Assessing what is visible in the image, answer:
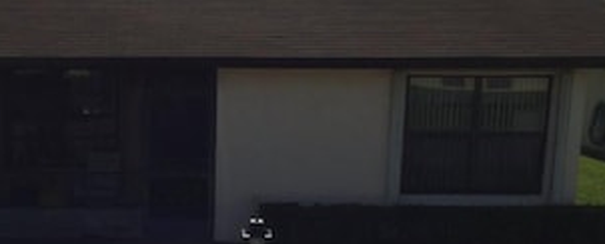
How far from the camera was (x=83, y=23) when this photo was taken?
352 inches

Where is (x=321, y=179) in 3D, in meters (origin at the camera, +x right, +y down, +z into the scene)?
(0.24, 0.79, 9.33)

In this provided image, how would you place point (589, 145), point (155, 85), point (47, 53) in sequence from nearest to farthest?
1. point (47, 53)
2. point (155, 85)
3. point (589, 145)

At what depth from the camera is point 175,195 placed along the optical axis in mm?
10170

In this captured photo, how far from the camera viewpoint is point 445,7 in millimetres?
10326

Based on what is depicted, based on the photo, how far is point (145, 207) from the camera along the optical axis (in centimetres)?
979

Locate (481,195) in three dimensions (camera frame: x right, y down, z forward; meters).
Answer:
(2.50, 1.03, 9.87)

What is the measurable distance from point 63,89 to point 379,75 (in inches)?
179

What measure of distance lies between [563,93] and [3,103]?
313 inches

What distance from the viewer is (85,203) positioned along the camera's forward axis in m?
9.59

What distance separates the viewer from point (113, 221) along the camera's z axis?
920cm

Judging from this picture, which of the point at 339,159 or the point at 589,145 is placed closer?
the point at 339,159

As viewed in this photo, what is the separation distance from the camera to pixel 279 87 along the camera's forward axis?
8.95m

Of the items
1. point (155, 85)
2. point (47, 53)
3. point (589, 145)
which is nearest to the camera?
point (47, 53)

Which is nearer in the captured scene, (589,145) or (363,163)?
(363,163)

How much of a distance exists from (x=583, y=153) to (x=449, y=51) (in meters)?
11.1

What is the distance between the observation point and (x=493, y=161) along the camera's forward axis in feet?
32.3

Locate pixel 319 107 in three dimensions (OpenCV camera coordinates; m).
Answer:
(0.21, -0.21, 9.09)

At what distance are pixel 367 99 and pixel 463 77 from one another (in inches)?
55.4

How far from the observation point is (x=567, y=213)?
30.1 feet

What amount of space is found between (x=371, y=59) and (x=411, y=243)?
2455mm

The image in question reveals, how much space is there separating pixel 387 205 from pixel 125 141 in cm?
391

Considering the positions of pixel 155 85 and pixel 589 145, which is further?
pixel 589 145
